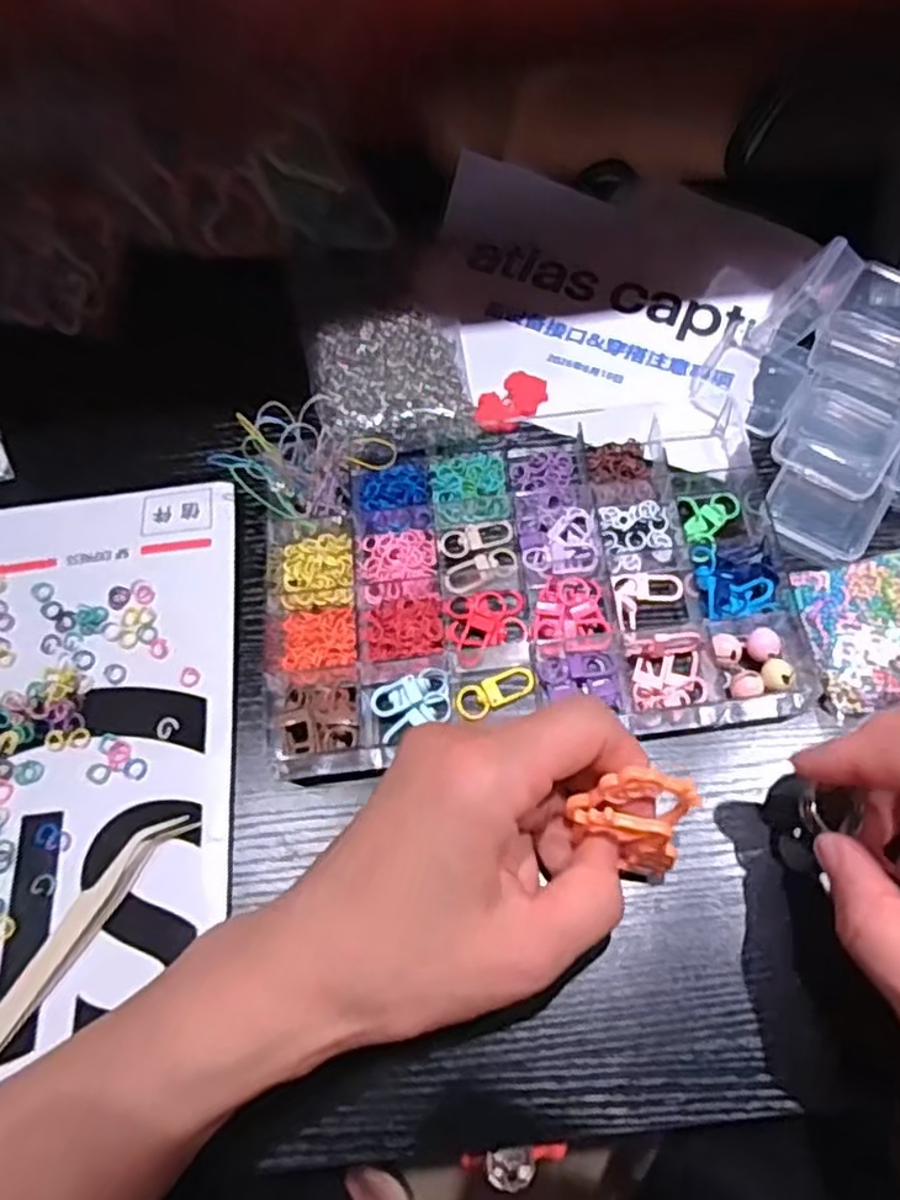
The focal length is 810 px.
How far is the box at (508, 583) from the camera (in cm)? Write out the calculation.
Endpoints: (264, 645), (782, 576)
Actual size ≈ 21.7 cm
Apparent size = √((782 − 264)² + (645 − 576)²) = 523 px
Distance from the camera = focal length × actual size ÷ apparent size = 810 × 21.7 ÷ 523 = 33.6 cm
